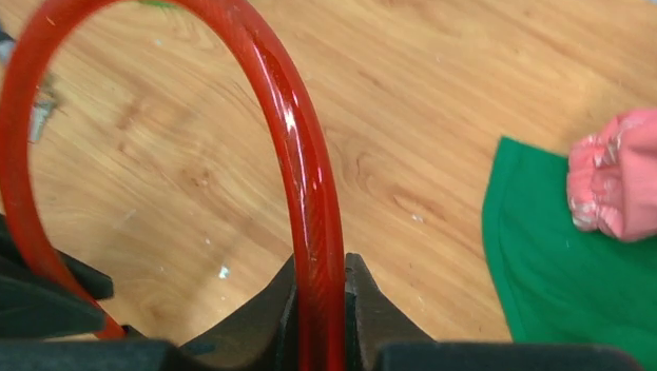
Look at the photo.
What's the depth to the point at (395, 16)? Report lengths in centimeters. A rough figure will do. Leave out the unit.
45
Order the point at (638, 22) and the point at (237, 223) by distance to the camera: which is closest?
point at (237, 223)
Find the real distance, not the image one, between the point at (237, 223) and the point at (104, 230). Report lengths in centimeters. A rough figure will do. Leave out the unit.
11
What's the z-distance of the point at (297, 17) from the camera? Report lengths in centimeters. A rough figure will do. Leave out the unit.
45
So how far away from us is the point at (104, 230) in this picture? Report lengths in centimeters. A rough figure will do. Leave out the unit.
37
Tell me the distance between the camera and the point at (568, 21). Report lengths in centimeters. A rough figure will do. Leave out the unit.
45
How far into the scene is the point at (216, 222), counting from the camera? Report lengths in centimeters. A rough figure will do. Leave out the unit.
37
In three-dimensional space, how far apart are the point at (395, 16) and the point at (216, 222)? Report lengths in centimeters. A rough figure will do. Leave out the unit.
27
